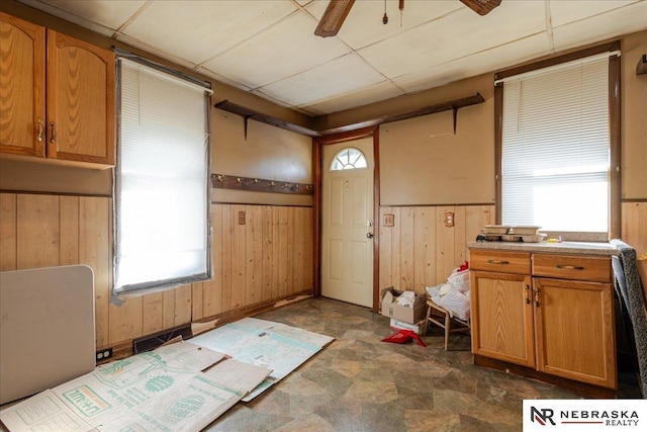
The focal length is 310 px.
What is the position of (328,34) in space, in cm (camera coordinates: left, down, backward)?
(-3, -109, -185)

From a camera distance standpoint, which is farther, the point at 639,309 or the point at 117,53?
the point at 117,53

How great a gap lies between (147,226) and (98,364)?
112 cm

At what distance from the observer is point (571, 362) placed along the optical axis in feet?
6.66

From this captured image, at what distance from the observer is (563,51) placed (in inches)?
105

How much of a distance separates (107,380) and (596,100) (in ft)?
14.3

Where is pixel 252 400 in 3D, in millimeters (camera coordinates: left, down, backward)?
(462, 1192, -1987)

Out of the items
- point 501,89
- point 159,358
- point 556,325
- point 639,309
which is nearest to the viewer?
point 639,309

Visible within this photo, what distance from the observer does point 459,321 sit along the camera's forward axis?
114 inches

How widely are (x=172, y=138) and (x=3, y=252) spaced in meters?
1.46

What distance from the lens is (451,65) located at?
293cm

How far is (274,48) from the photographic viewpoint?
2.64m

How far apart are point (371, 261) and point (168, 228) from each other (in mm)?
2403

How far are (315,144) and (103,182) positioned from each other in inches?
107

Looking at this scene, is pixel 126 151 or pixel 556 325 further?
pixel 126 151

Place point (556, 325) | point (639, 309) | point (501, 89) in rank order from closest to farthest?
1. point (639, 309)
2. point (556, 325)
3. point (501, 89)

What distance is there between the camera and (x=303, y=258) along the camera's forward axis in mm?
4359

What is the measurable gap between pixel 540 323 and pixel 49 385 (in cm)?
336

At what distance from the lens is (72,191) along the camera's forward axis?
232 cm

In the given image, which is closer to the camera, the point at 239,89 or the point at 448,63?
the point at 448,63

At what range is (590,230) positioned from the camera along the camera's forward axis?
8.39ft

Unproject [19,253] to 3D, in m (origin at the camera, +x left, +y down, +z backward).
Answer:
(2.08, 0.26, -2.10)

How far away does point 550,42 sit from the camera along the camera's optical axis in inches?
100
